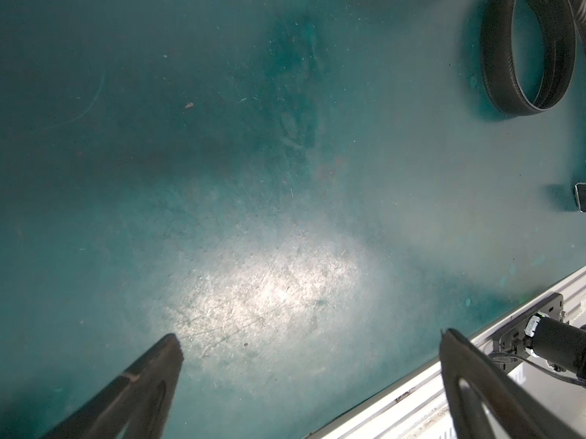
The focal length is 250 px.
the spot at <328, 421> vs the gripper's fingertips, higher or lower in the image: Lower.
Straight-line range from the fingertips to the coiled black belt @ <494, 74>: 39 cm.
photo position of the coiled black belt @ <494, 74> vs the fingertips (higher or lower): Higher.
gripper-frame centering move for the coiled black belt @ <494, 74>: Right by 25 cm, up by 10 cm.
